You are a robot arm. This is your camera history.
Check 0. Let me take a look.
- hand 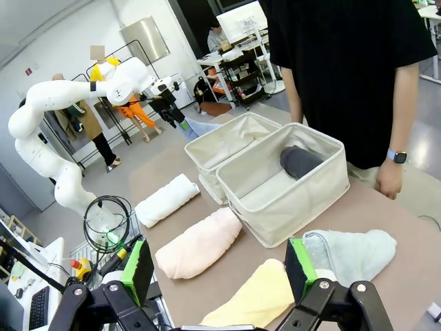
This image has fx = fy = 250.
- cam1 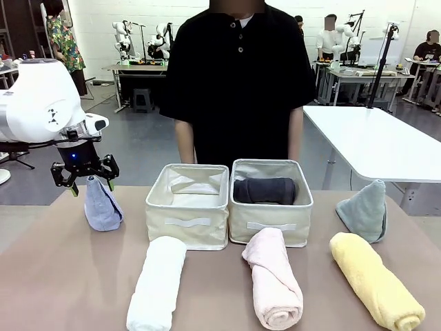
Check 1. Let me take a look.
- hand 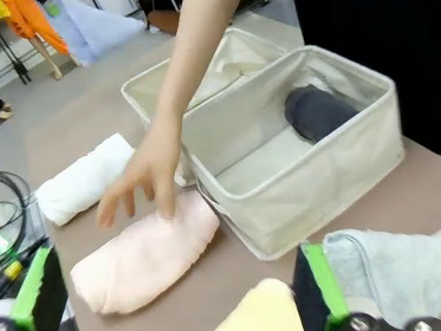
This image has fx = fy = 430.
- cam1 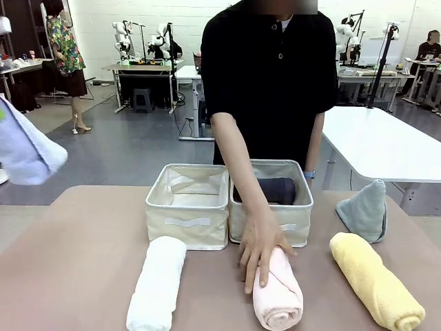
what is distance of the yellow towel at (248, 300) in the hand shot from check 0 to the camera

about 42.9 cm

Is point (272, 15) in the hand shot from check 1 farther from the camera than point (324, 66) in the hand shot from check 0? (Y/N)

Y

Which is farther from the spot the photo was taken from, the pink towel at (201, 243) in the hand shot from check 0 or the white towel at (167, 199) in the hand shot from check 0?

the white towel

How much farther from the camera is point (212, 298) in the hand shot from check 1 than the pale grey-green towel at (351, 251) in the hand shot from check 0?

23.5 cm

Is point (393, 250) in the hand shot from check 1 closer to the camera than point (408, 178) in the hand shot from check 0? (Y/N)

Y

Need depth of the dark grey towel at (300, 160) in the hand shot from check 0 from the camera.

about 65.1 cm

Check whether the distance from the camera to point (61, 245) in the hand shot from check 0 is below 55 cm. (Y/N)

N

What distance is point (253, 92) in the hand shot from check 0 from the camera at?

about 325.3 cm

